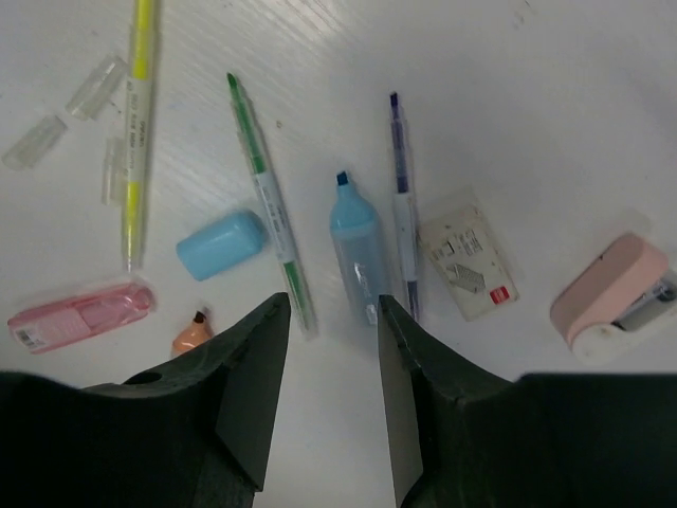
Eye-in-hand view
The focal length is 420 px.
How far does the surface at 13,204 lie from the point of view of this shot? No need to be exact.
Estimated at 214 mm.
Can you tell if the surface at 579,57 is more than 360 mm away from the camera? (Y/N)
N.
How far is the surface at 602,22 from where the picture was taken? No need to be exact.
Its depth is about 172 mm.
Which is closer to where the photo was taken from, the surface at 567,289 or the surface at 378,446?
It looks like the surface at 567,289 is nearer.
Estimate how far from the lens the surface at 116,142 is. No need to be exact.
Close to 199 mm.
